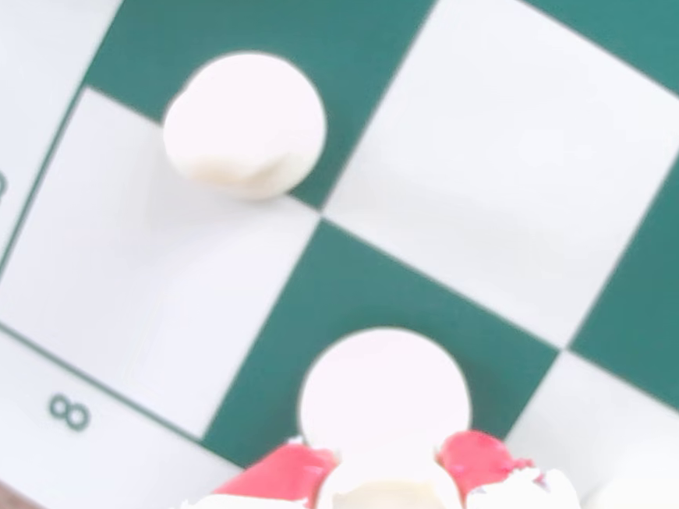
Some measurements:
How far is the surface at (278, 348) from the surface at (493, 312)? Give it in centimetres. Leave out the unit. 2.8
Report the depth value at the surface at (34, 405). Give it in centimetres. Leave out the unit. 12.9
what depth is the surface at (278, 348) at
Give it in centimetres. Leave out the unit. 12.5
For the log: distance between the surface at (252, 37) and the surface at (108, 423)? Give it in centimetres. Leave out the unit. 5.6
So how far is the surface at (562, 264) from the surface at (612, 477)? Give it in centimetres. Leave out the unit. 3.1
I need to know: is the surface at (562, 264) over 6.5 centimetres from the camera? Yep.
